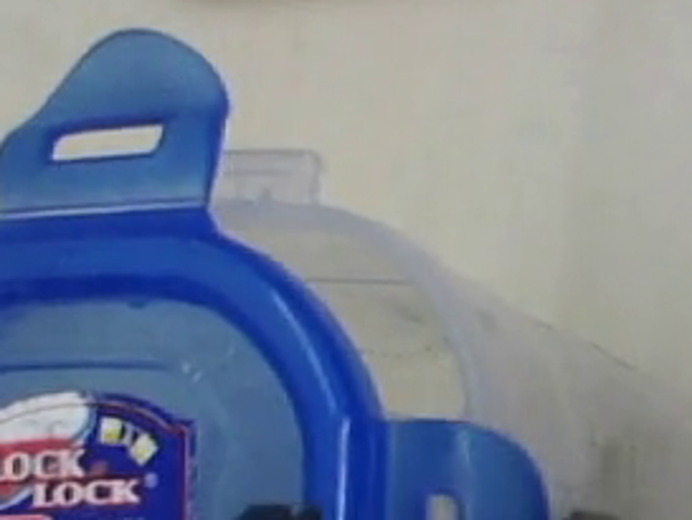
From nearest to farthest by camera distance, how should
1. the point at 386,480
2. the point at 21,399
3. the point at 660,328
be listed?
the point at 386,480 < the point at 21,399 < the point at 660,328

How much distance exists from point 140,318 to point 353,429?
33 mm

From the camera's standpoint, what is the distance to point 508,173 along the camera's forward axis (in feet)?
1.053

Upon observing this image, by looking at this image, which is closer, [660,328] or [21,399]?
[21,399]

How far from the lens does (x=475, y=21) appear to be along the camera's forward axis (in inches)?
13.13

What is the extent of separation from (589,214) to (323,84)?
0.089m

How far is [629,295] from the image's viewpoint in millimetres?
299

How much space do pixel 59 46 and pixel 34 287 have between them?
25.9 cm

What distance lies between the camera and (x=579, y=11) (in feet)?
1.047

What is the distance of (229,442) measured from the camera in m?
0.142

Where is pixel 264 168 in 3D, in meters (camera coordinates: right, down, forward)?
(-0.022, -0.025, 0.345)

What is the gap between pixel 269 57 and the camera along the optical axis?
364 mm

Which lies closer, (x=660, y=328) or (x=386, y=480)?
(x=386, y=480)

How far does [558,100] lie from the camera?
31.7 centimetres

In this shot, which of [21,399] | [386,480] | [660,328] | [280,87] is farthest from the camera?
[280,87]

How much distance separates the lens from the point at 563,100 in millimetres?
317

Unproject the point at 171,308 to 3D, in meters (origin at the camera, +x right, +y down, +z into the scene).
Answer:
(-0.021, 0.006, 0.150)

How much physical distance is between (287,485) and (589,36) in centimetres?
20.8

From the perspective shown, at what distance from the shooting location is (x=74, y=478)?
15.1 centimetres

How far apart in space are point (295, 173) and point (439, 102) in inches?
1.78

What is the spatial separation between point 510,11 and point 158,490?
21.5cm

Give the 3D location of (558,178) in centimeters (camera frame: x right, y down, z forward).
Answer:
(5.4, -2.1, 31.4)

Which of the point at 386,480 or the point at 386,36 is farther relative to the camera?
the point at 386,36
